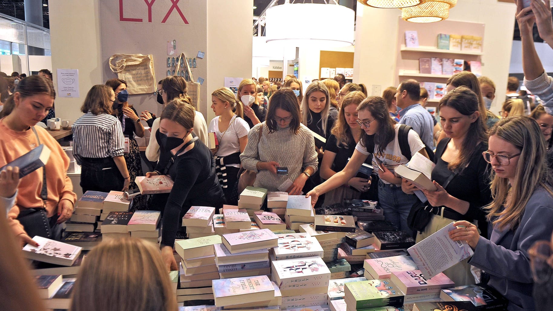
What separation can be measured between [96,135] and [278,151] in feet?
5.60

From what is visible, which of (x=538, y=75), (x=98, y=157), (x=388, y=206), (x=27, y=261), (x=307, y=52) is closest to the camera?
(x=27, y=261)

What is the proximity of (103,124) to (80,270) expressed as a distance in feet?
9.16

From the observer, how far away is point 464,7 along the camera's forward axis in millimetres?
7370

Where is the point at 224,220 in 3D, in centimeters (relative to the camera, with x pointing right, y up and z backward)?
(-32, -40, -228)

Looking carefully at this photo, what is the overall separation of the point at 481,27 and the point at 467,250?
733 cm

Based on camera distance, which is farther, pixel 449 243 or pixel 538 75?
pixel 538 75

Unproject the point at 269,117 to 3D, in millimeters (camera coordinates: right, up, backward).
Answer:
(-54, 300, -2967)

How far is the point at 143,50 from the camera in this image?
529cm

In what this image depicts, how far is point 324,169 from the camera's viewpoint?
3386mm

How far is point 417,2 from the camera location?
432cm

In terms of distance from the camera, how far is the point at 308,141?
10.1 feet

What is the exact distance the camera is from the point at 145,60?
5.26 metres

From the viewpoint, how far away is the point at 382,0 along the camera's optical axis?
4.33 metres

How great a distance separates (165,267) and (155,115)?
4.81 m

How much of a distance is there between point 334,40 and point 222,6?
2108 mm

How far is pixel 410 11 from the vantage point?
560cm

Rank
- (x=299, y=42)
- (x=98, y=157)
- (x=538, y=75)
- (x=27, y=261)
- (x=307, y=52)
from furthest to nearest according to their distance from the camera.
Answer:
(x=307, y=52) → (x=299, y=42) → (x=98, y=157) → (x=538, y=75) → (x=27, y=261)

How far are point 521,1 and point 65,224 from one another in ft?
10.6

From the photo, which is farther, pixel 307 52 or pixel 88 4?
pixel 307 52

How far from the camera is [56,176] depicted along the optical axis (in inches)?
99.4

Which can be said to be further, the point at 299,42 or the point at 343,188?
the point at 299,42

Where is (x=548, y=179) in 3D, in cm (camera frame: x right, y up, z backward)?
(122, -11, -167)
